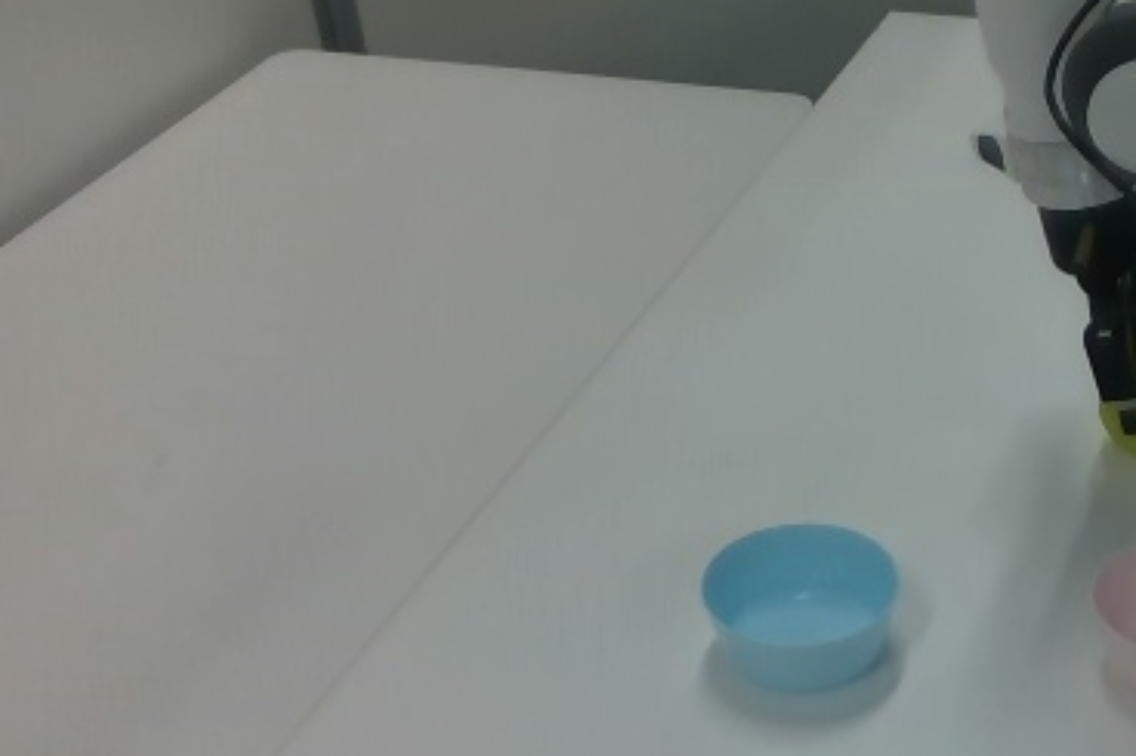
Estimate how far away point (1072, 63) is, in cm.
98.3
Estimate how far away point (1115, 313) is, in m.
1.160
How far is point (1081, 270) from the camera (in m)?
1.155
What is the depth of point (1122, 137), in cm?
97.1
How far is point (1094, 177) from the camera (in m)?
1.103
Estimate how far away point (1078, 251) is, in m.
1.147
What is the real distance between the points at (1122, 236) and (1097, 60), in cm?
18.7
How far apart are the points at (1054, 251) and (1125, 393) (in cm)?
10.0
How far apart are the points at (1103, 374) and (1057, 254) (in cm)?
8.0
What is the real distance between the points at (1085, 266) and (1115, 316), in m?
0.036
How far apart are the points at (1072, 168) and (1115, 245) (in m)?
0.063
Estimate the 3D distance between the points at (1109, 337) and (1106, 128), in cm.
19.9
